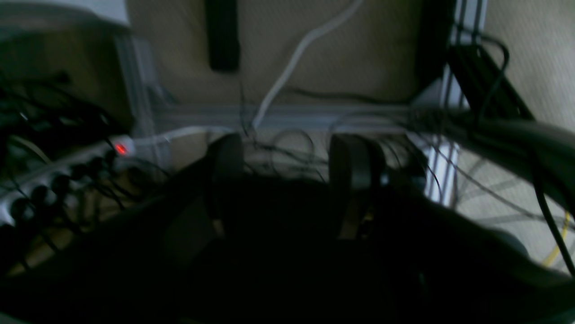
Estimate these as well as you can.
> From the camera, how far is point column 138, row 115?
69.9cm
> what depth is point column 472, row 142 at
41.0cm
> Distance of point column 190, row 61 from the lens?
68.8cm
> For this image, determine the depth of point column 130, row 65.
66.7cm
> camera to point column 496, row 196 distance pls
66.6cm
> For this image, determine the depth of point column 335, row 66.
61.9cm
